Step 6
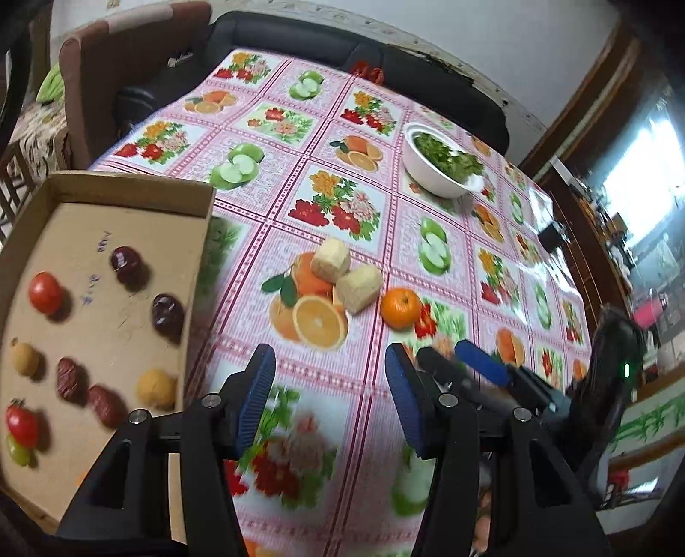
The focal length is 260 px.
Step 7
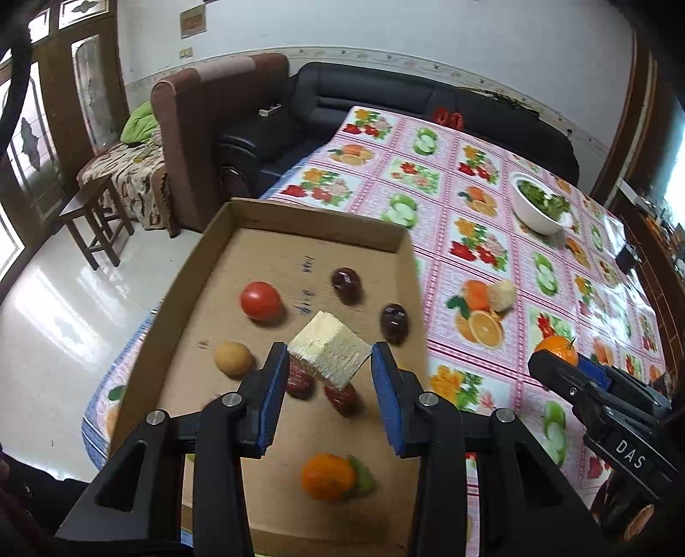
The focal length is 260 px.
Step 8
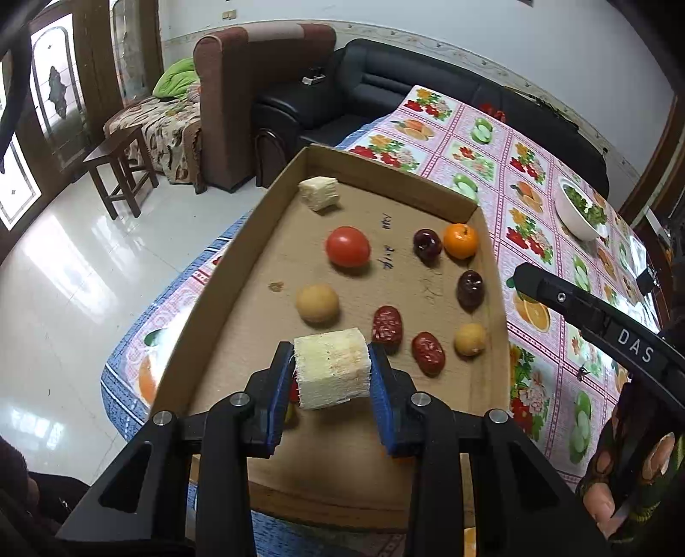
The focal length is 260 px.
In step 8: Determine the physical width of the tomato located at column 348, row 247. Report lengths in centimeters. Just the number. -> 3.4
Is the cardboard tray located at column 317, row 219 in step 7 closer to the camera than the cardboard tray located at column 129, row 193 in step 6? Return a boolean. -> false
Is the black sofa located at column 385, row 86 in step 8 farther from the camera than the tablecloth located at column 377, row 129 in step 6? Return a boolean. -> true
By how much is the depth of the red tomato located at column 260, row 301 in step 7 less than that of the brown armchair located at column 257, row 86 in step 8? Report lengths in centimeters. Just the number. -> 80.7
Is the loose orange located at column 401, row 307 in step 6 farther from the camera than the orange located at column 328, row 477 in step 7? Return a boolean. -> true
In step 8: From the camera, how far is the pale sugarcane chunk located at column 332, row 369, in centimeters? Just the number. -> 10.4
